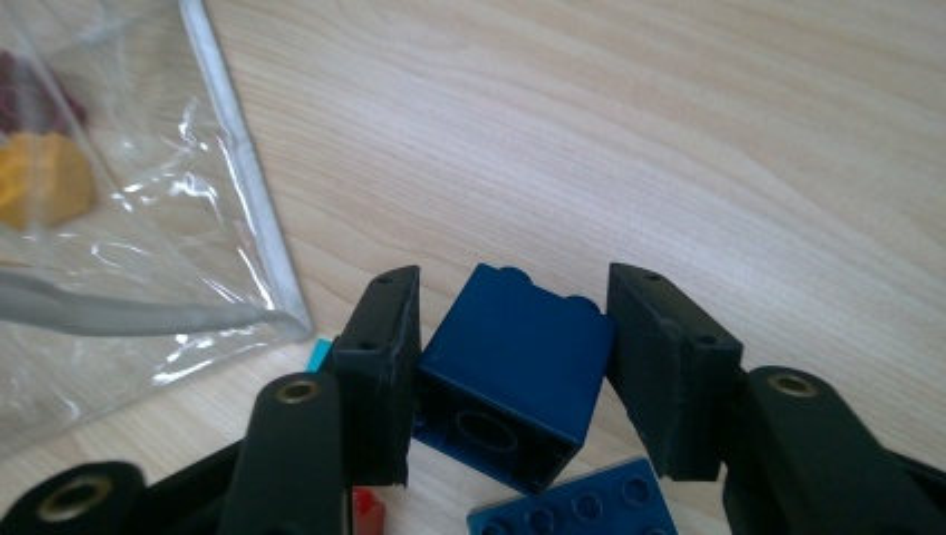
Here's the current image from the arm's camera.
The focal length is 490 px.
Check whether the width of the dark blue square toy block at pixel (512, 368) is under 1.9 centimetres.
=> Nope.
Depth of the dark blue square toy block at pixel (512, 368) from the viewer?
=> 8.9 centimetres.
